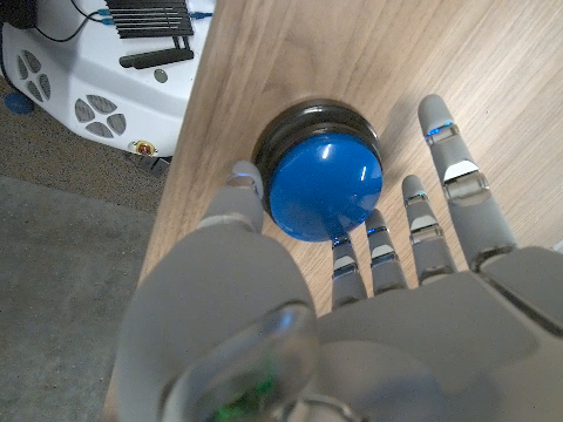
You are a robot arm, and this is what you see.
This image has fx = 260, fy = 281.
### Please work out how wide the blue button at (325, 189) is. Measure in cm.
around 6.6 cm

